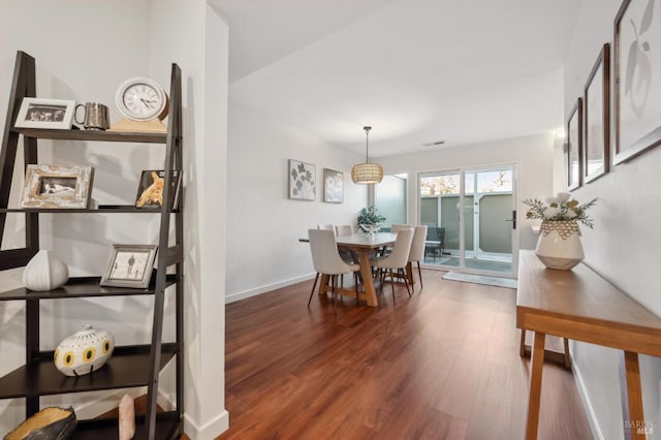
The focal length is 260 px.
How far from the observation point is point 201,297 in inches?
49.6

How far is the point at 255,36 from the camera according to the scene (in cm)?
161

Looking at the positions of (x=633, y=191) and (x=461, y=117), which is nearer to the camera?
(x=633, y=191)

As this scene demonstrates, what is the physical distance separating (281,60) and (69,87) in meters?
1.70

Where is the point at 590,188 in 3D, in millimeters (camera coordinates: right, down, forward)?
(1494, -181, 1496)

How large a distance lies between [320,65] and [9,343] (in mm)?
2804

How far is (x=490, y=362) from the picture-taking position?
2.00m

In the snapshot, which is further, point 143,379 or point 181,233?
point 181,233

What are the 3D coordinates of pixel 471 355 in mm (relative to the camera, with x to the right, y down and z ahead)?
(1131, 1089, 2086)

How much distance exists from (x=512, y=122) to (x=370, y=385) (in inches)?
168

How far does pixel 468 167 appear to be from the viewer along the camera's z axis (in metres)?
5.15

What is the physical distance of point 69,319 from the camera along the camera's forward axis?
133 centimetres

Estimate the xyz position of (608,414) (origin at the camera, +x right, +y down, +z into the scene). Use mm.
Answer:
(1220, 853, 1140)

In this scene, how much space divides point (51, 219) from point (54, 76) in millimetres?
670

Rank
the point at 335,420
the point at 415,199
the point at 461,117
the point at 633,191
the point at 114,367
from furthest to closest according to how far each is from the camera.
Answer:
the point at 415,199 → the point at 461,117 → the point at 335,420 → the point at 114,367 → the point at 633,191

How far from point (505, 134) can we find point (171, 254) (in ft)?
17.5

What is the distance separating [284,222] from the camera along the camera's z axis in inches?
163

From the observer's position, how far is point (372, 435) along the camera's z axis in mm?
1328

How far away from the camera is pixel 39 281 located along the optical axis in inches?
40.9

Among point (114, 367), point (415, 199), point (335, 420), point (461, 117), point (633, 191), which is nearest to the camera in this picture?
point (633, 191)

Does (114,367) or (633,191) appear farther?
(114,367)

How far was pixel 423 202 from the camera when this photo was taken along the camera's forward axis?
5738 millimetres

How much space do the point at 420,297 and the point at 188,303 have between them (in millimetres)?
3052
